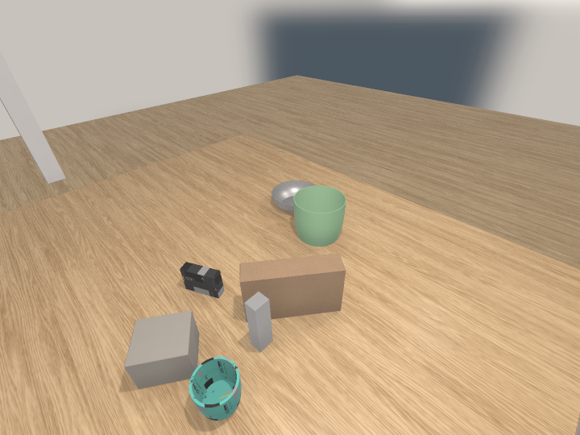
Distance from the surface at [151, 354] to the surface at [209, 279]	5.0 inches
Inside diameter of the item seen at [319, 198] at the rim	3.6 inches
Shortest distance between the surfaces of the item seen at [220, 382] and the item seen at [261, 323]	1.7 inches
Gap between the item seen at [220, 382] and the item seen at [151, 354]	0.6 inches
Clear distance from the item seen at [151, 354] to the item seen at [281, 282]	2.6 inches
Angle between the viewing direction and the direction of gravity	54°
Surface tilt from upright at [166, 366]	0°
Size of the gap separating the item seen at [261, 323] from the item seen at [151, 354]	2.7 inches
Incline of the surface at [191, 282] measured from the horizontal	90°
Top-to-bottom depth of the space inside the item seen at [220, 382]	1.6 inches
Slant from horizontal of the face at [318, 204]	86°
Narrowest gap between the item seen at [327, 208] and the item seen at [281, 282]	4.1 inches
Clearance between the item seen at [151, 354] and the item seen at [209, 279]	2.4 inches
